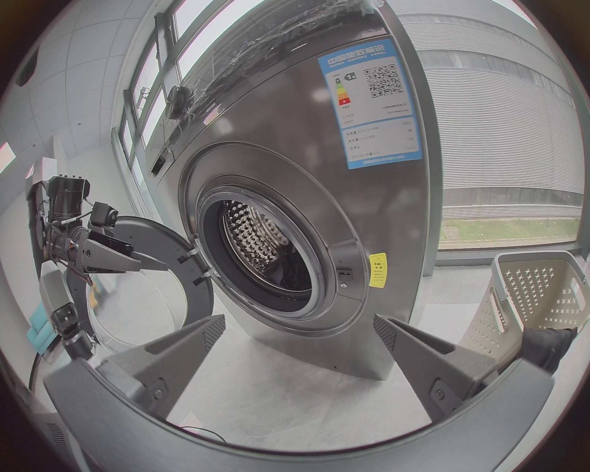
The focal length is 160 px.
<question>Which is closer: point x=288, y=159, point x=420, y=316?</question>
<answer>point x=288, y=159</answer>
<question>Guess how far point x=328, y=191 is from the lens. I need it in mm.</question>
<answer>161 mm</answer>
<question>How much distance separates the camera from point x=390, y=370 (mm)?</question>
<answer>288 mm</answer>
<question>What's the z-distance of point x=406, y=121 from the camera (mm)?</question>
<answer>95 mm</answer>
